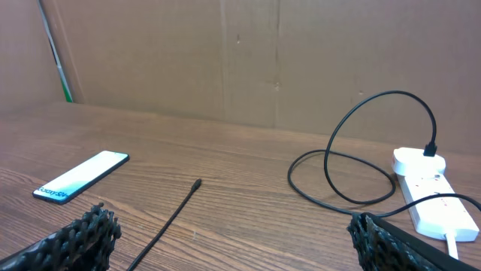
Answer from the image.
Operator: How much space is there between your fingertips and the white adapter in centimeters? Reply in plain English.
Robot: 34.7 cm away.
